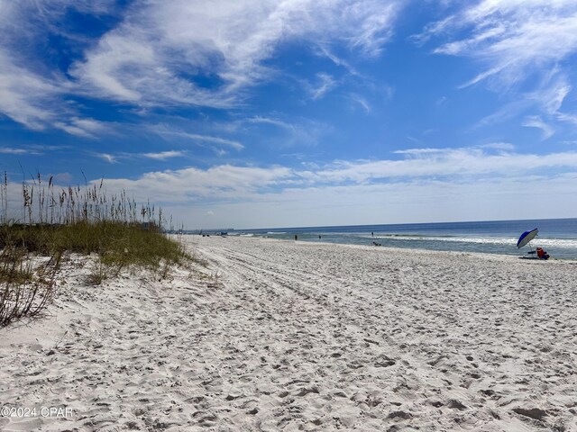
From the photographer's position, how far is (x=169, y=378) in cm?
375

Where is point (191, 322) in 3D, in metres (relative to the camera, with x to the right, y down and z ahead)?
(-1.54, 1.70, 5.76)

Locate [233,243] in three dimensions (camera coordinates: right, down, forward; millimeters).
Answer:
(-4612, 2325, 30609)

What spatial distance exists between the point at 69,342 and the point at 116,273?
114 inches

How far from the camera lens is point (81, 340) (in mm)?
4598

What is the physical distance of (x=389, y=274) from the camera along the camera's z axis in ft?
39.0

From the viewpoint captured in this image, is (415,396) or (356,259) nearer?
(415,396)

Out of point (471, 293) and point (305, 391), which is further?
point (471, 293)

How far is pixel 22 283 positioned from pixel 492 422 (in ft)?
20.1

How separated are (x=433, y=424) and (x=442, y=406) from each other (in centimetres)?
36

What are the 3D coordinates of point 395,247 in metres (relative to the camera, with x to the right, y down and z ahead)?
(8.70, 2.53, 29.47)

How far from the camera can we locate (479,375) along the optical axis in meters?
3.93

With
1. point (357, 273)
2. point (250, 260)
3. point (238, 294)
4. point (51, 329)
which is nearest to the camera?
point (51, 329)

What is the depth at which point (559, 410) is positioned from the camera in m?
3.17

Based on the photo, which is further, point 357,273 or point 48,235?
point 357,273

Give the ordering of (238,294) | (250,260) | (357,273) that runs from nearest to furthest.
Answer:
(238,294) < (357,273) < (250,260)

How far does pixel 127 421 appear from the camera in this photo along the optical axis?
2916 mm

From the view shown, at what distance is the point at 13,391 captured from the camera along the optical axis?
3244 mm

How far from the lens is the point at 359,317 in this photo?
20.9 ft

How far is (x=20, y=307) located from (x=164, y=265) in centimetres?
438

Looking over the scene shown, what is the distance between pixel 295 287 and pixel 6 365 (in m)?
6.32

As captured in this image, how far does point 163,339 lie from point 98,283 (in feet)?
8.31

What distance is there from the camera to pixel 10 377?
348cm
